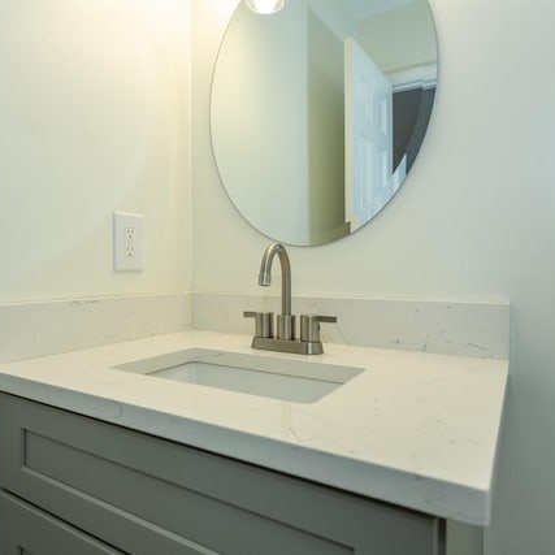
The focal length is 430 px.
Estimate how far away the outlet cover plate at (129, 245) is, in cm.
98.1
